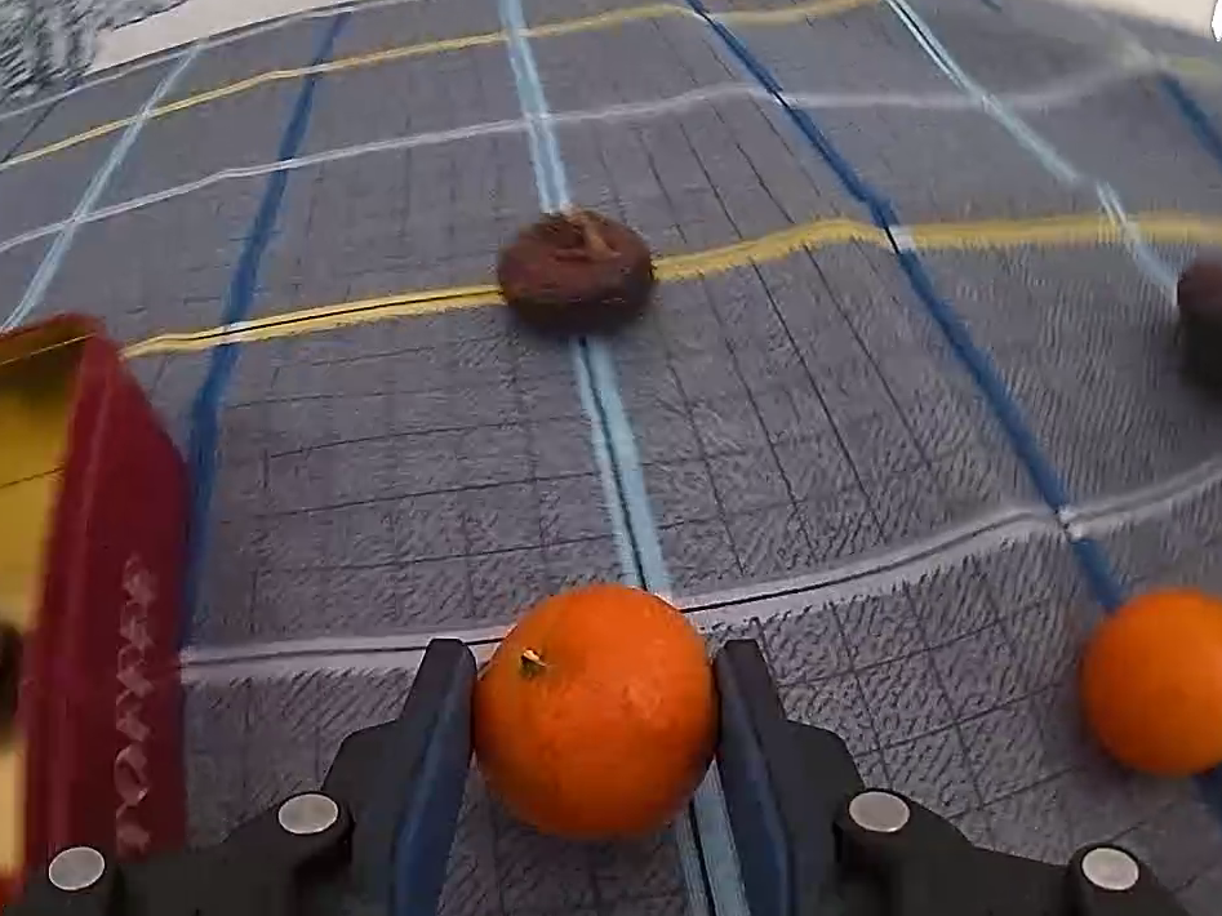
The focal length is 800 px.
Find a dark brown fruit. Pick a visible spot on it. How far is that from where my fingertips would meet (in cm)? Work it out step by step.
Where the fingertips would meet: pixel (595, 668), depth ≈ 13.1 cm
Dark brown fruit: pixel (576, 272), depth ≈ 19.4 cm
Ahead = object depth - fingertip depth = 19.4 - 13.1 = 6.3 cm
Right of the fingertips ≈ -0.5 cm
Down from the fingertips ≈ -8.1 cm
Total distance = √(ahead² + right² + down²) = √(6.3² + (-0.5)² + (-8.1)²) = 10.3 cm
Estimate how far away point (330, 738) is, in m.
0.139
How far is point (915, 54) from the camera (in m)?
0.340
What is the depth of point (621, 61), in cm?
33.3
